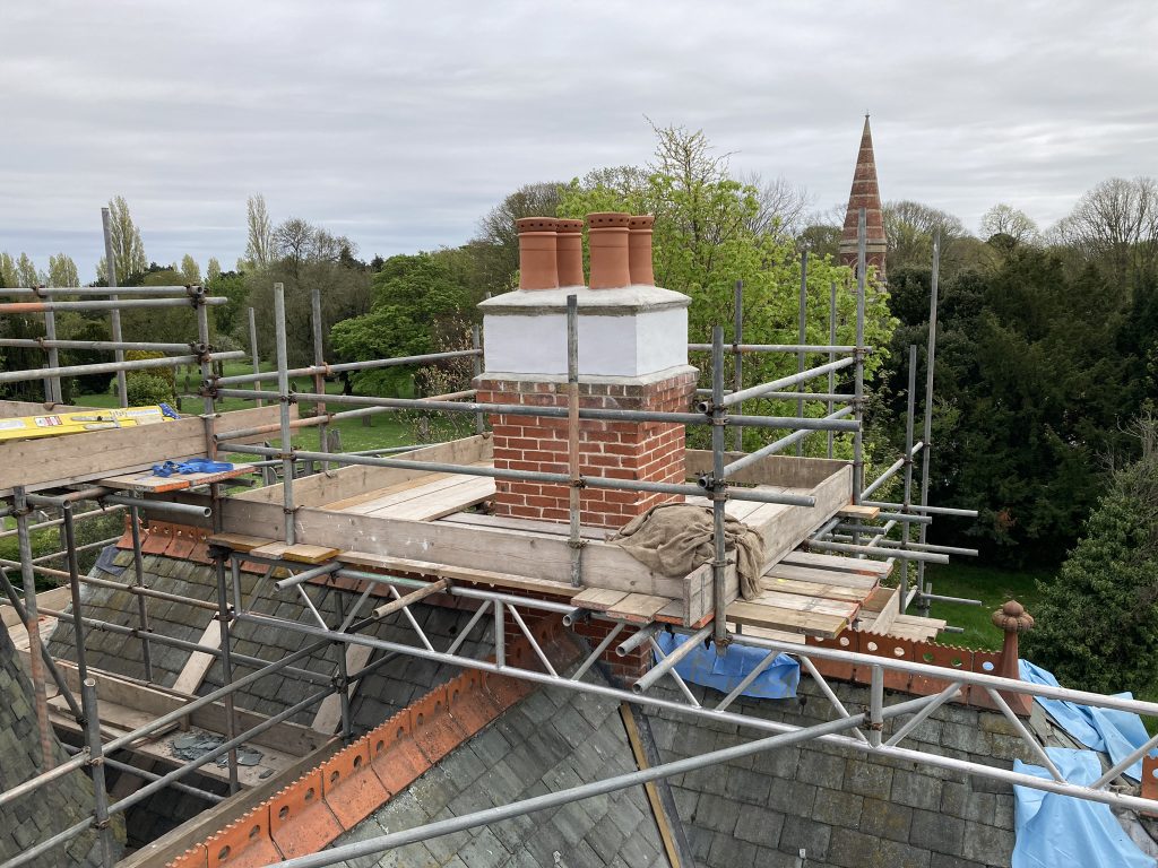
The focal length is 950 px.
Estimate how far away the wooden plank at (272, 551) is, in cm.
649.2
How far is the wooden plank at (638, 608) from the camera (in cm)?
529.3
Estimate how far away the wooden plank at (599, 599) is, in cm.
544.9
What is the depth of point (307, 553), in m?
6.381
